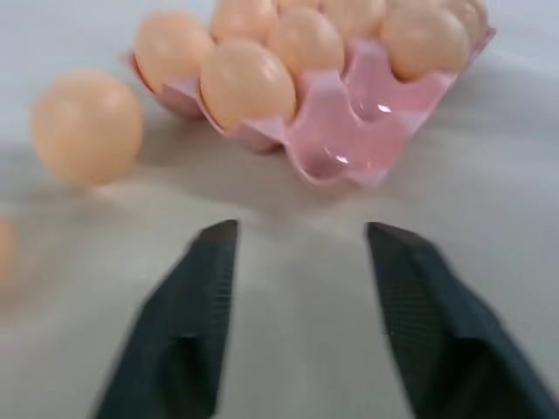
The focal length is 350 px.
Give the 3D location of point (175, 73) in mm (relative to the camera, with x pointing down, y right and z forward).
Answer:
(-66, -49, 163)

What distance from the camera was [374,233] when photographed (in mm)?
102

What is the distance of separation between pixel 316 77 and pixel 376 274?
107 millimetres

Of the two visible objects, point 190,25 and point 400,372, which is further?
point 190,25

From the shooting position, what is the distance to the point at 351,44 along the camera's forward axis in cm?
18.7

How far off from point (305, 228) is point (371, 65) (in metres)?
0.10

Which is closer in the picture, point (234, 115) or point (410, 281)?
point (410, 281)

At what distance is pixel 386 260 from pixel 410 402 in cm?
3.3

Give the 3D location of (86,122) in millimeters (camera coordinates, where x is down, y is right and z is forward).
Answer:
(-34, -73, 129)

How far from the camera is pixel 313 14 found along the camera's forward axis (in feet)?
0.56

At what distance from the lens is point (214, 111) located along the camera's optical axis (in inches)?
6.06

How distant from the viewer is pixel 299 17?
0.17 m

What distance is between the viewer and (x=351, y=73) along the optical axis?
0.598ft

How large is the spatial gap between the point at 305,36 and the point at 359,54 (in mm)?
33

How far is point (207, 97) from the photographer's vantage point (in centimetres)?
15.3

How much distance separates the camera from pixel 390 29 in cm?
18.6

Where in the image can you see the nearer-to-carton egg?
(88, 127)

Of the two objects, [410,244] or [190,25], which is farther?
[190,25]
